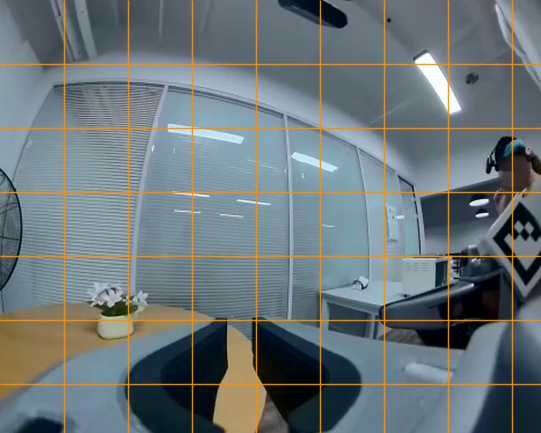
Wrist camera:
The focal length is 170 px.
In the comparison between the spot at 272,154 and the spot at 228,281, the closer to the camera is the spot at 228,281.
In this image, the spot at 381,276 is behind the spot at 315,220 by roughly 0.43 metres.
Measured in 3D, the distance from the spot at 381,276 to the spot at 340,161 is 1.48 metres.
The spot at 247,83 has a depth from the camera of 1.53 metres.
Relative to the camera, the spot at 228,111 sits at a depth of 1.36 metres.
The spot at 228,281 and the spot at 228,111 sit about 1.37 metres from each other.
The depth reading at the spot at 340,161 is 1.93 metres.
